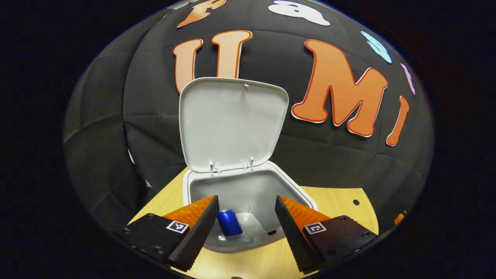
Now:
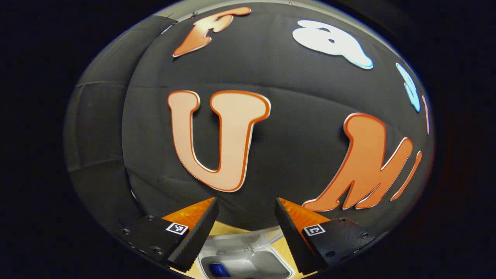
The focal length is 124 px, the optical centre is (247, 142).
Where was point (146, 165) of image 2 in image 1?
[147, 112]
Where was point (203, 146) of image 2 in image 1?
[202, 69]
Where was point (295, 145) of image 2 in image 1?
[274, 58]
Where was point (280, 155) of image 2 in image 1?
[264, 65]
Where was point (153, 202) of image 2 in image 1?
[152, 156]
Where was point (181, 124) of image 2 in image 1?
[185, 62]
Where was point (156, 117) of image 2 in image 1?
[161, 65]
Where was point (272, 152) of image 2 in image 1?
[257, 63]
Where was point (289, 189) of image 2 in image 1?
hidden
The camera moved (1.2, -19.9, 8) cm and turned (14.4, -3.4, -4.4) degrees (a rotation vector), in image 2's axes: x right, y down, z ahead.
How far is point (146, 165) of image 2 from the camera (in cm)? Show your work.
Match in image 1: (147, 112)
Lens distortion: too large to triangulate
Depth by eye ≈ 41.2 cm
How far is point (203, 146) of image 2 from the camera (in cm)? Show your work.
Match in image 1: (202, 69)
Lens distortion: too large to triangulate
Depth by eye ≈ 31.9 cm
